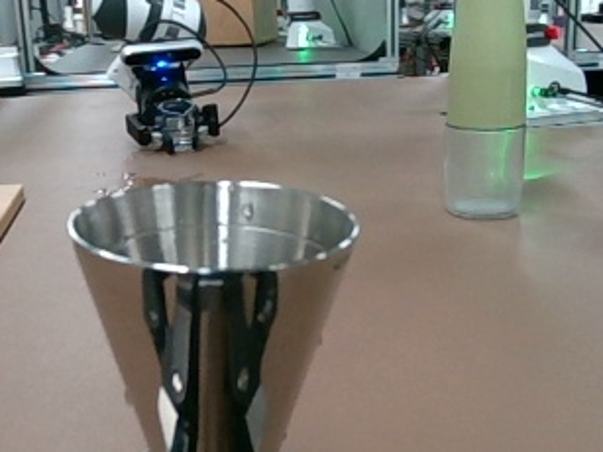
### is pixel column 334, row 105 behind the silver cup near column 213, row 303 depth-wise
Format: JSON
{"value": true}

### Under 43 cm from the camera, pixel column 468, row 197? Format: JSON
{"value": false}

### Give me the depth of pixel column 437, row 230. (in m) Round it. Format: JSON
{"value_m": 0.68}

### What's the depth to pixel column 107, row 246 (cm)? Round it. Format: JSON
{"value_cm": 14}

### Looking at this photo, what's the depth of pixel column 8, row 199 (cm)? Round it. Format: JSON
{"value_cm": 76}

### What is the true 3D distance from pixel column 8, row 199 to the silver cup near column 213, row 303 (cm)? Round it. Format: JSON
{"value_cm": 71}

